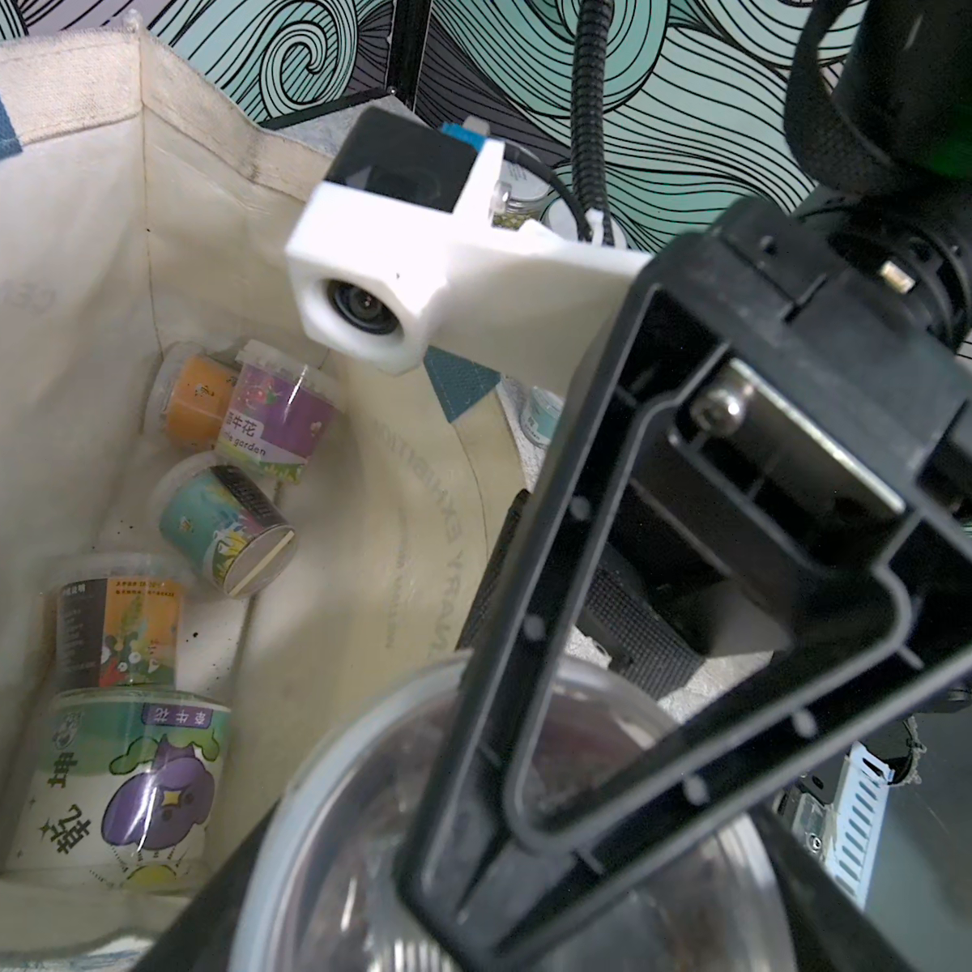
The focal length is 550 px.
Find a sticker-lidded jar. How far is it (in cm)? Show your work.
Position in the image: (284, 407)
Edges: (248, 470), (299, 362)
Span in the image = √((299 − 248)² + (470 − 362)²) = 119 px
Physical span ≈ 7.8 cm
Depth = focal length × physical span ÷ span in the image = 550 × 7.8 ÷ 119 = 36.1 cm
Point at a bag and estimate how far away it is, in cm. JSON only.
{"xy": [25, 211], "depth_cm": 22.6}
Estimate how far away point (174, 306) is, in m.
0.329
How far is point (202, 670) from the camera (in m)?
0.334
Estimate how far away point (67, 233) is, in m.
0.247
